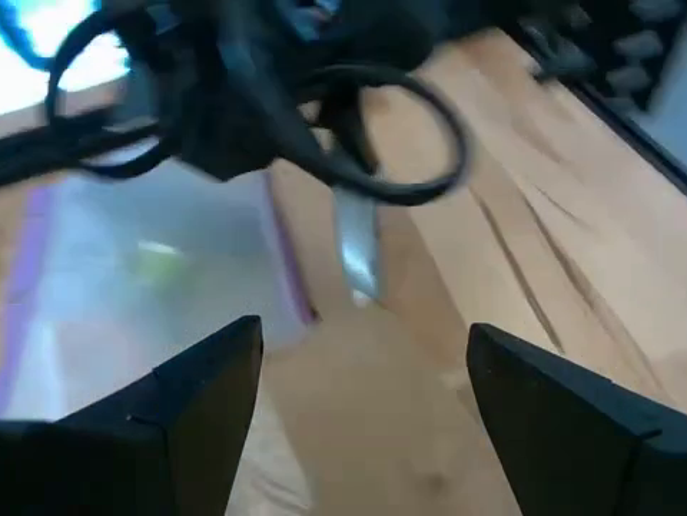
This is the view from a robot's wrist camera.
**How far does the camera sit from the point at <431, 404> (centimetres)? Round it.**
28

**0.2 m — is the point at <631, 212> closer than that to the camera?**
no

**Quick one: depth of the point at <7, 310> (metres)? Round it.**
0.39

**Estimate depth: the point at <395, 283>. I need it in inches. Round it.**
13

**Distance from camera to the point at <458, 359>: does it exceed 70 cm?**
no

